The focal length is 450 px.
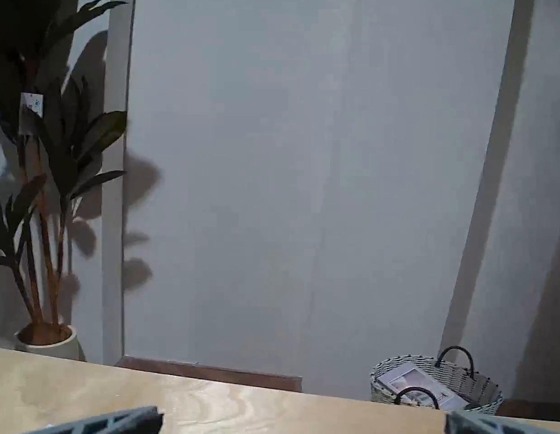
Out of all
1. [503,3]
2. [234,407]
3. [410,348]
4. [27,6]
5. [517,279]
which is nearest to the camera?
[234,407]

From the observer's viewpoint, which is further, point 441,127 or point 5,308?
point 5,308

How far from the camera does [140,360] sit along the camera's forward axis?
6.177 ft

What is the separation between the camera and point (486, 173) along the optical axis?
5.568 ft

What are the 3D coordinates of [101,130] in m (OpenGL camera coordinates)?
(-0.591, 0.294, -1.498)

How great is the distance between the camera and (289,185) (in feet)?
5.727

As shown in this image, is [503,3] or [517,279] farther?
[517,279]

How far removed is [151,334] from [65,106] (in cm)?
97.3

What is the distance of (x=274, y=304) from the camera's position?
1828mm

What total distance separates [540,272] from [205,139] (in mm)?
1469

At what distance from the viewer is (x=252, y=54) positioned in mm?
1678

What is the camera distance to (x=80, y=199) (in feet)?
5.258

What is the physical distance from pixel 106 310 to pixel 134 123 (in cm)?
73.0

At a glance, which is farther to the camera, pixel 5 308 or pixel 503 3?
pixel 5 308

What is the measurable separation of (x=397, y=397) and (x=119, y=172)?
45.46 inches

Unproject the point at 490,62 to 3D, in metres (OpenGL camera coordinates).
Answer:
(0.694, 0.527, -1.454)

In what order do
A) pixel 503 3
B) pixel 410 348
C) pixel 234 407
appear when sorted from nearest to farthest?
pixel 234 407
pixel 503 3
pixel 410 348

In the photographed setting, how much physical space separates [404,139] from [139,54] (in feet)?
3.340

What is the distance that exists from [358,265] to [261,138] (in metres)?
0.601

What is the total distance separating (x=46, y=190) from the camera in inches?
60.93

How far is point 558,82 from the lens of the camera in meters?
1.631

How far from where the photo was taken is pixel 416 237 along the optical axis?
5.139 ft

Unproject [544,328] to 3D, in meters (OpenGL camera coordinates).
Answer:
(1.162, -0.465, -1.780)
